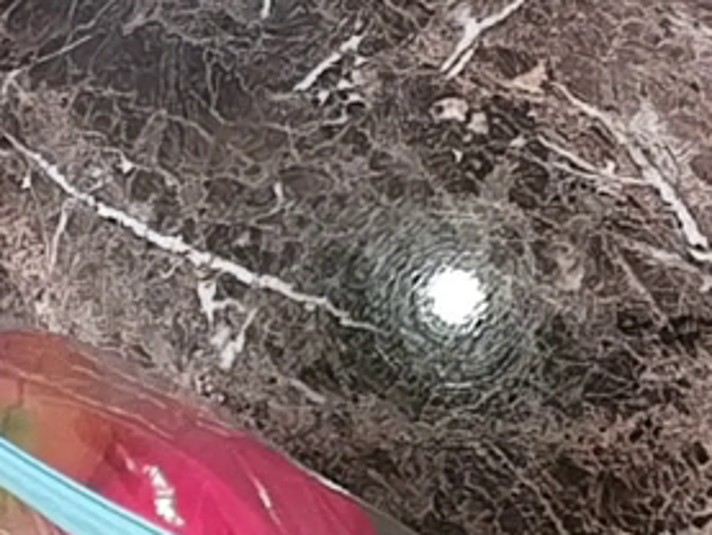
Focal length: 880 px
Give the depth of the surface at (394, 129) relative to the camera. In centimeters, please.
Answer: 37.0 cm.
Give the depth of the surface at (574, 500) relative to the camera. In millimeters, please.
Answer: 283 mm.
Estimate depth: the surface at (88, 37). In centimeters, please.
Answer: 48.3 cm.
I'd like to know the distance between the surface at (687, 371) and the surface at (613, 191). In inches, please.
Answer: 2.9 in.
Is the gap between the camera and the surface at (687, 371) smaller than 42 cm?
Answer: Yes.
